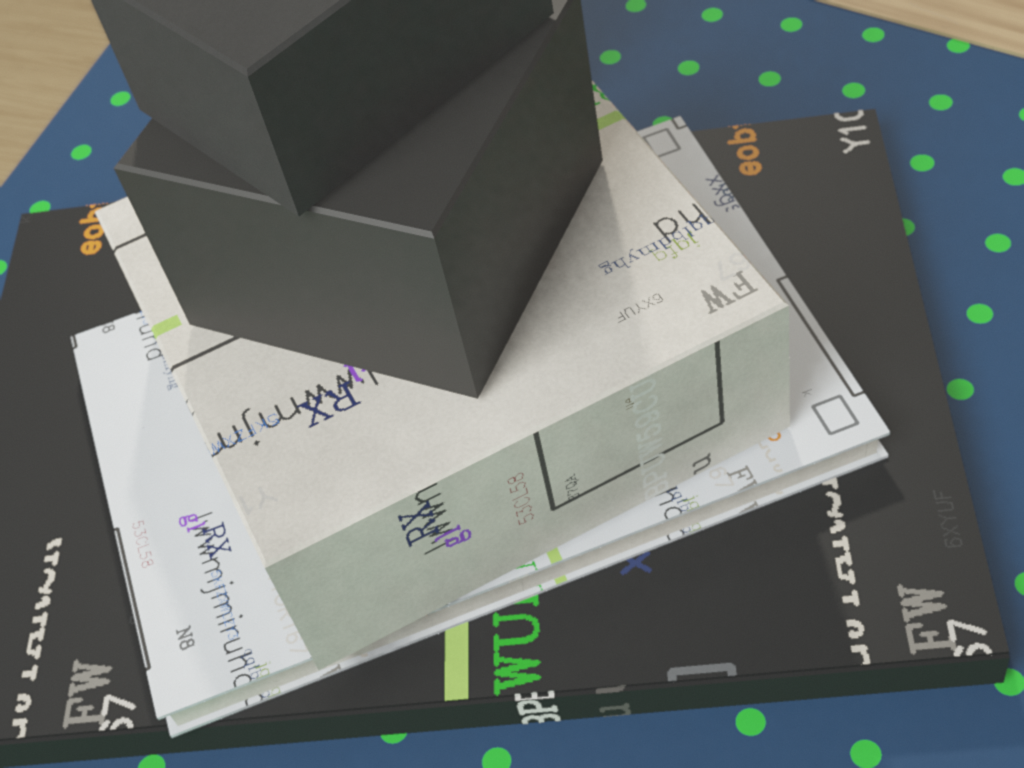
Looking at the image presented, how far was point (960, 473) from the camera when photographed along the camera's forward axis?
349 mm

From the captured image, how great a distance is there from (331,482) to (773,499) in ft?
0.348

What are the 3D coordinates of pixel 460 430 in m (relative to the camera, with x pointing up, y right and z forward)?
(-0.009, -0.010, 0.309)

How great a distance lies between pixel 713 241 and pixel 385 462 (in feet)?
0.282

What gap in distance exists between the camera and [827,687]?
330 millimetres

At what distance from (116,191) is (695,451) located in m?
0.219

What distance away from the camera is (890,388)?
0.367 meters

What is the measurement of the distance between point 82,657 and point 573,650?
0.114 meters

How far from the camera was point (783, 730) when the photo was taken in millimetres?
331

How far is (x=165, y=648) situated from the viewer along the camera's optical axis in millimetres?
340

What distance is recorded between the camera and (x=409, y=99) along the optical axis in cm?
28.7

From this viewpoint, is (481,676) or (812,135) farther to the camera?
(812,135)

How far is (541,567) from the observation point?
13.34 inches

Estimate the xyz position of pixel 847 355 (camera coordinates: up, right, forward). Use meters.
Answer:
(0.007, 0.082, 0.374)

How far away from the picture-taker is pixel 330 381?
12.68 inches

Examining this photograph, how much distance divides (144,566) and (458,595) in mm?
76

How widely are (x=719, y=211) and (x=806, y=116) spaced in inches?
2.63

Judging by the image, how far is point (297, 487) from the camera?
1.005 ft

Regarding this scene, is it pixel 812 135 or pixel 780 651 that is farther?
pixel 812 135

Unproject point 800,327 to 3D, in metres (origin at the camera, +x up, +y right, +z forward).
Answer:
(0.014, 0.069, 0.369)
